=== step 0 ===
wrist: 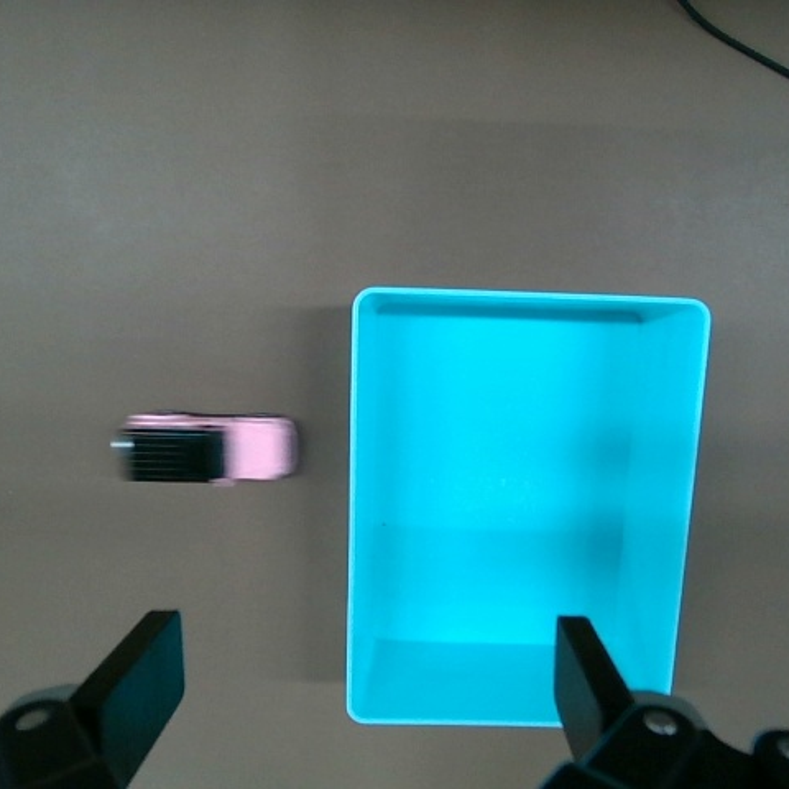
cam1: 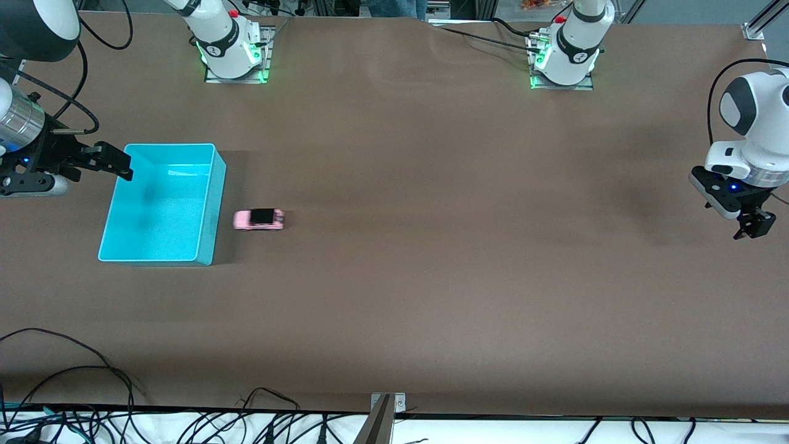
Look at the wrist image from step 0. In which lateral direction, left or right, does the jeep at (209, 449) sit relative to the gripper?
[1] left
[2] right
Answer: [1]
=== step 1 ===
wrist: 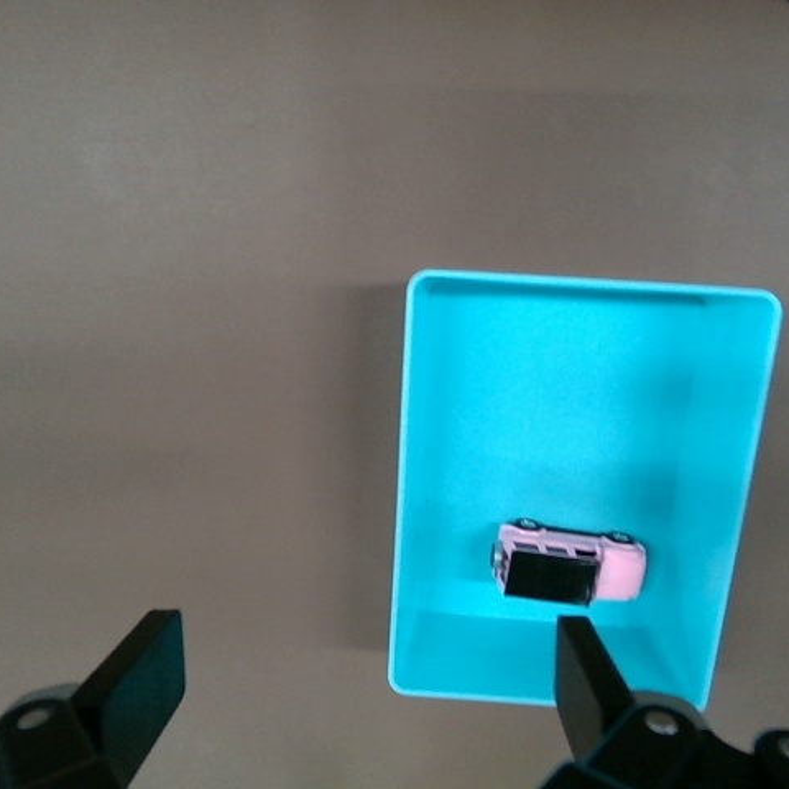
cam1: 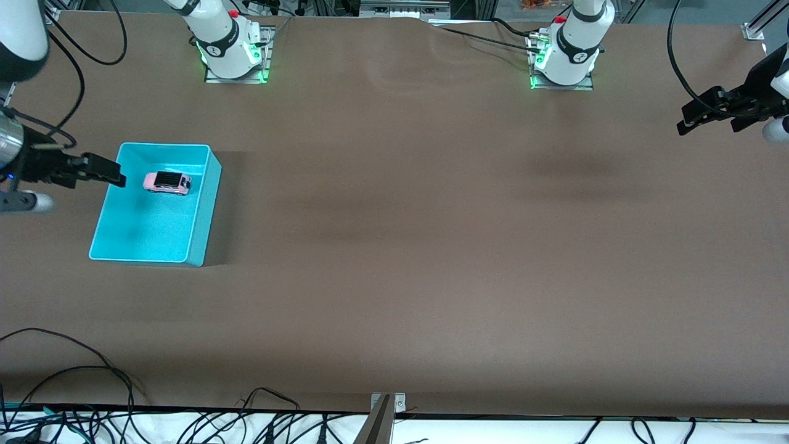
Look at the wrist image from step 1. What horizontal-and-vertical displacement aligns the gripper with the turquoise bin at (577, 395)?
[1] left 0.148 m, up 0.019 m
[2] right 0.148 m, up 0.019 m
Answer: [2]
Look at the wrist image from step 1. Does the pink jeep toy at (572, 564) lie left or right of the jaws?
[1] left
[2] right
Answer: [2]
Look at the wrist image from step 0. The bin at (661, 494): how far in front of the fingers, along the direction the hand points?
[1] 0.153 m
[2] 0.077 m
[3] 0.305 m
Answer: [3]
